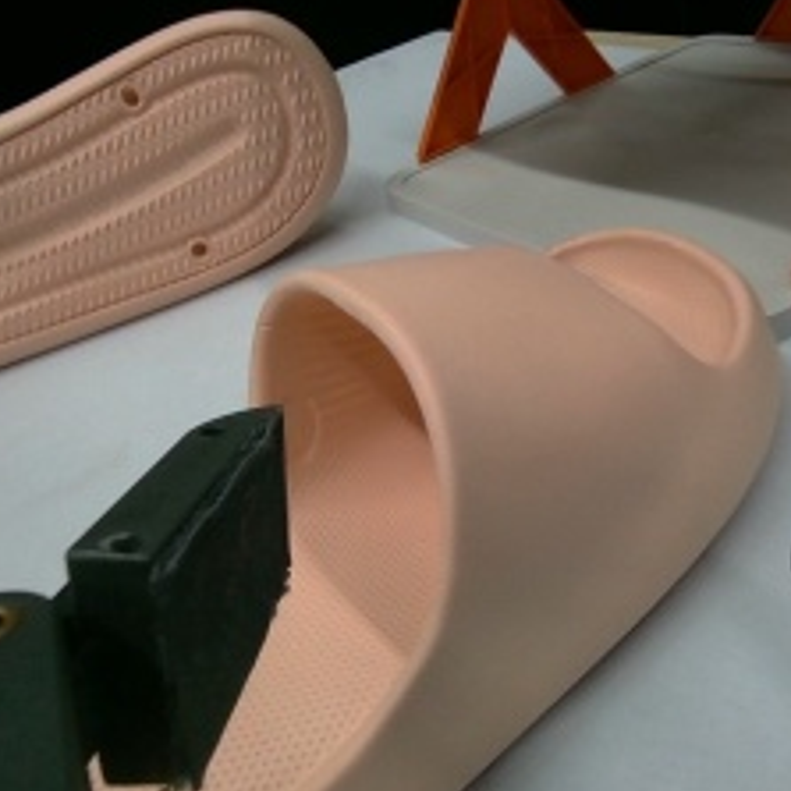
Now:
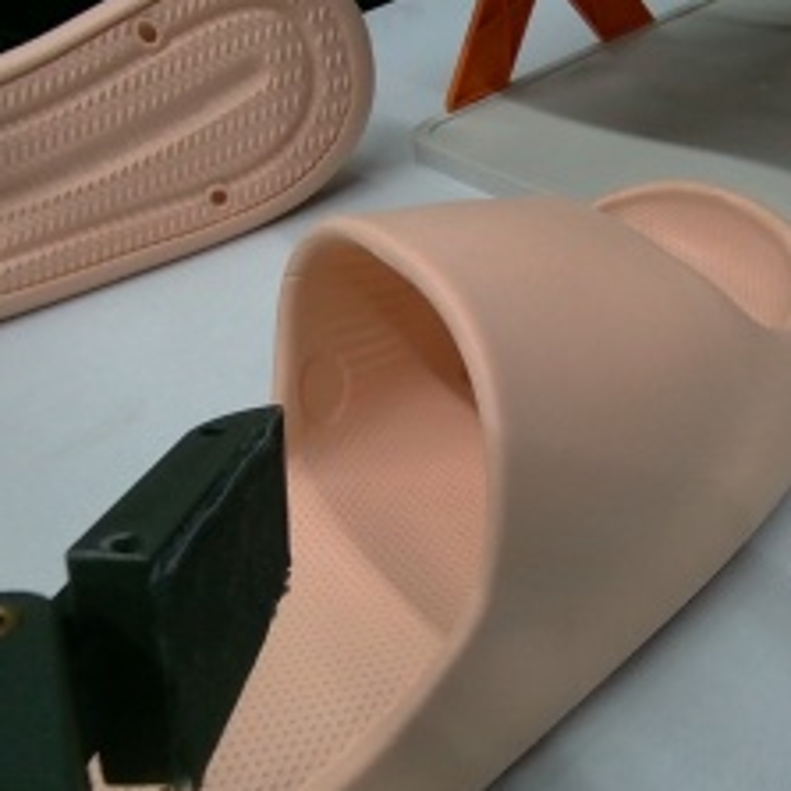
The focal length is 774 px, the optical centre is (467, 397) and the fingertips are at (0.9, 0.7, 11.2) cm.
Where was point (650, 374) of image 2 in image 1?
[595, 408]
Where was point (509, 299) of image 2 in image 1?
[459, 344]
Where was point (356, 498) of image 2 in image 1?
[327, 533]
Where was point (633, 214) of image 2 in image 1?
[585, 260]
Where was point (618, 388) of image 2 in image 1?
[564, 421]
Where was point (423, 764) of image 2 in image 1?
[401, 767]
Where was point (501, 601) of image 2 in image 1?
[459, 620]
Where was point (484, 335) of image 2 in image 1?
[436, 376]
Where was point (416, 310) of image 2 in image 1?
[380, 356]
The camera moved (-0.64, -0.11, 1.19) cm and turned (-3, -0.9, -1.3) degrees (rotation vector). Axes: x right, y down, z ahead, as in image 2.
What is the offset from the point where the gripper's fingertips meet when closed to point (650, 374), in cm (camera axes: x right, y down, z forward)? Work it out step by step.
In image 1: (595, 408)
Lens distortion: small
Corrected for the turn = (595, 408) rotated by (3, 0.9, 1.3) degrees = (608, 370)
Disparity in x = 608 - 650 = -42 px
Pixels from centre = 608 - 467 = 141 px
Depth = (focal length · move right - pixels from centre · move ahead) / disparity = (774 · (-0.64) - 141 · 1.19) / (-42) = (-495.36 - 167.79) / (-42) = -663.15 / (-42) = 15.8 cm
Right of the camera = (x - centre x) · depth / focal length = (650 - 467) · 15.8 / 774 = 3.7 cm
Down from the camera = (y - centre y) · depth / focal length = (374 - 397) · 15.8 / 774 = -0.5 cm
Offset = (right, down, depth) - fingertips = (3.7, -0.5, 15.8) - (0.9, 0.7, 11.2) = (2.8, -1.2, 4.6) cm
If I closed now, would that point be between the fingertips? no
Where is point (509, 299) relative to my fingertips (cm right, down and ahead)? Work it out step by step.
In image 1: (459, 344)
Lens distortion: small
Corrected for the turn = (459, 344) rotated by (3, 0.9, 1.3) degrees = (473, 303)
Disparity in x = 473 - 509 = -36 px
Pixels from centre = 473 - 467 = 6 px
Depth = (focal length · move right - pixels from centre · move ahead) / disparity = (774 · (-0.64) - 6 · 1.19) / (-36) = (-495.36 - 7.14) / (-36) = -502.5 / (-36) = 14.0 cm
Right of the camera = (x - centre x) · depth / focal length = (509 - 467) · 14.0 / 774 = 0.8 cm
Down from the camera = (y - centre y) · depth / focal length = (299 - 397) · 14.0 / 774 = -1.8 cm
Offset = (right, down, depth) - fingertips = (0.8, -1.8, 14.0) - (0.9, 0.7, 11.2) = (-0.1, -2.5, 2.8) cm
If I closed now, would that point be between the fingertips? no
